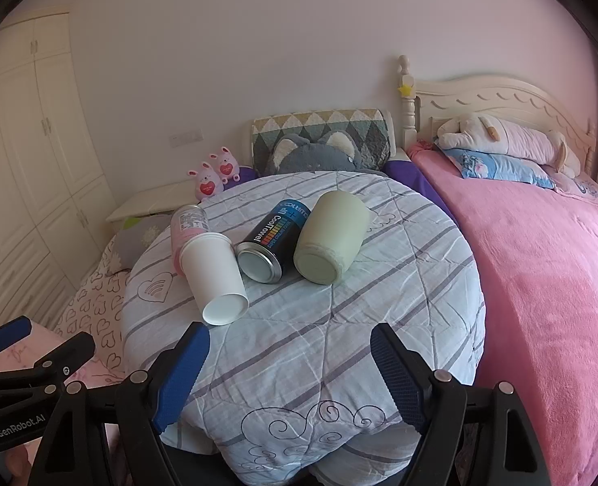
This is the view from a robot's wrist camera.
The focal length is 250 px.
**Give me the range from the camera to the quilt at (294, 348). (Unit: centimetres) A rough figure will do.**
Approximately 22 centimetres.

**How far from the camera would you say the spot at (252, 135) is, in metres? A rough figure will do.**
I'd estimate 1.16 metres.

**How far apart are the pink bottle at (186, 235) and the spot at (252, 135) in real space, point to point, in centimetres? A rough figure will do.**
~102 centimetres

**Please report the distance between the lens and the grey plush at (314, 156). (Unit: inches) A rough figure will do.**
It's roughly 40 inches from the lens.

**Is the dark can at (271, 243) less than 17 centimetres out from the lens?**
No

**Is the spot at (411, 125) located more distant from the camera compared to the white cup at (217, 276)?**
Yes

